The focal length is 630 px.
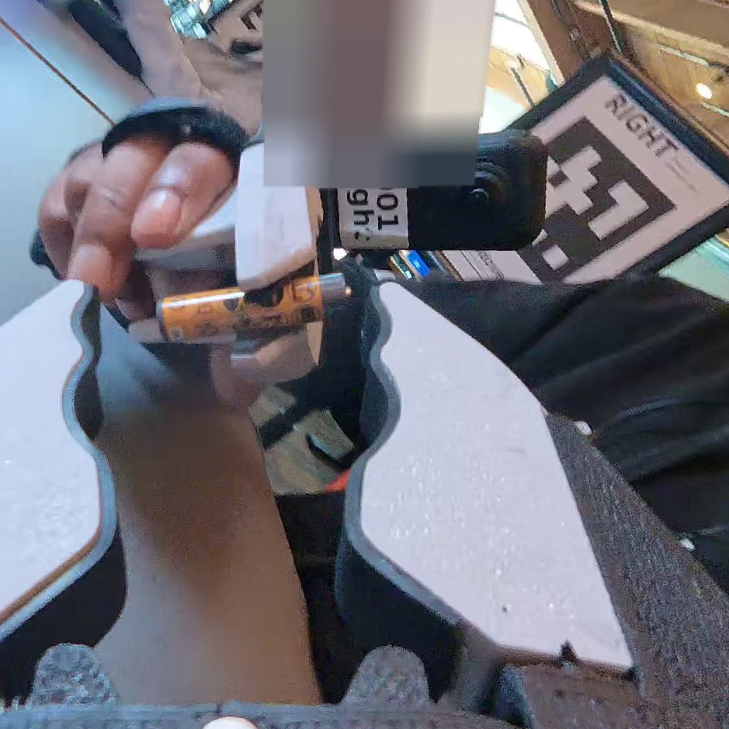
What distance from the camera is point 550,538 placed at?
80 mm

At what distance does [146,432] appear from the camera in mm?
281

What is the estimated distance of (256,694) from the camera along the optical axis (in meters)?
0.24

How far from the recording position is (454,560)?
0.246ft

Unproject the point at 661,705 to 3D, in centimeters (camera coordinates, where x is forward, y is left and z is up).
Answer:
(6.7, -2.6, -3.1)

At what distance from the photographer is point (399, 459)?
0.285 ft

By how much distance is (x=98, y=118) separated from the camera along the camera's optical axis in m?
0.55

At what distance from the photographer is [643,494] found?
1.145 ft

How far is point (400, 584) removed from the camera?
71mm

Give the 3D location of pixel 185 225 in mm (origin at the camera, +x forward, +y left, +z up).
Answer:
(164, 50, 38)

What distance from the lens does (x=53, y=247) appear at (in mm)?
210

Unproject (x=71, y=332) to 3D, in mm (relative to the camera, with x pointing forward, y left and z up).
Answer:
(99, 51, 5)
